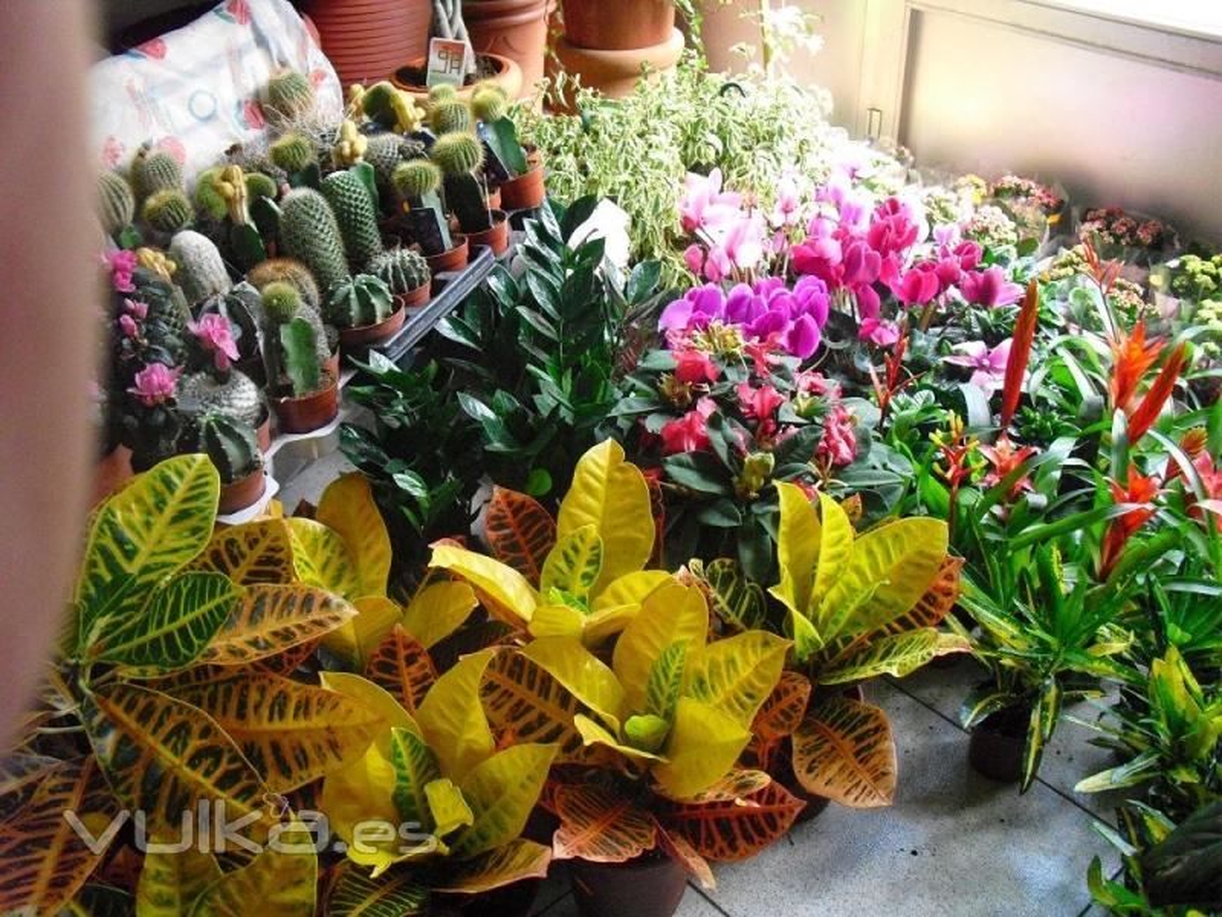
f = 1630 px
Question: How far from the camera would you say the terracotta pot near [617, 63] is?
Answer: 322 centimeters

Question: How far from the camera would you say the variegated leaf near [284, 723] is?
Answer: 150 centimeters

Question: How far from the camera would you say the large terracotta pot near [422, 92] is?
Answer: 278 centimeters

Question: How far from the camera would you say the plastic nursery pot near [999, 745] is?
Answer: 176 centimeters

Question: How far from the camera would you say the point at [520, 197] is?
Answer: 243 centimeters

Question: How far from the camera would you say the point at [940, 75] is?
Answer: 307 centimeters

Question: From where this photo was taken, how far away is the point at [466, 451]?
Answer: 184 centimeters

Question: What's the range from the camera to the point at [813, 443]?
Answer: 177 centimeters

